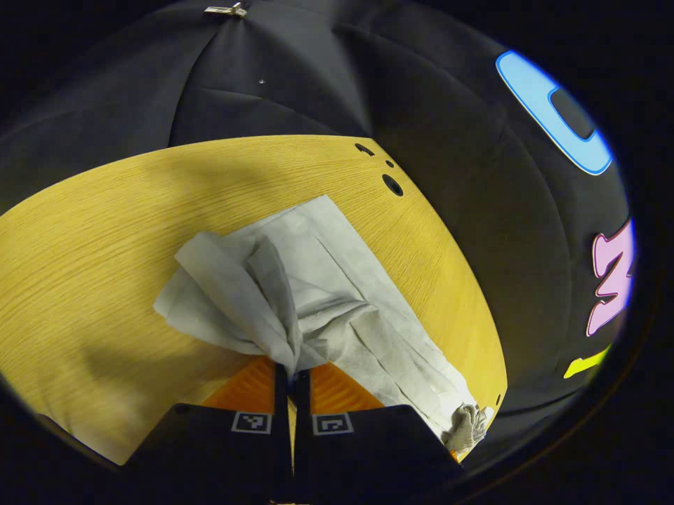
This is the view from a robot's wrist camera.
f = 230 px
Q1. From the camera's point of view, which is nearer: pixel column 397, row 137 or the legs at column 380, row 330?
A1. The legs at column 380, row 330

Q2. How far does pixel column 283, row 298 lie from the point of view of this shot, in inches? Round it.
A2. About 5 inches

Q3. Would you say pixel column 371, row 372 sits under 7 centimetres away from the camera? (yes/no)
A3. No

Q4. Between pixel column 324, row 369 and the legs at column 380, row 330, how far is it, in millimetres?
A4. About 76 millimetres

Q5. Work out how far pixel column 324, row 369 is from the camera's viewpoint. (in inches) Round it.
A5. About 4 inches

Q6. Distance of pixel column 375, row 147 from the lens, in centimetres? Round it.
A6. About 43 centimetres

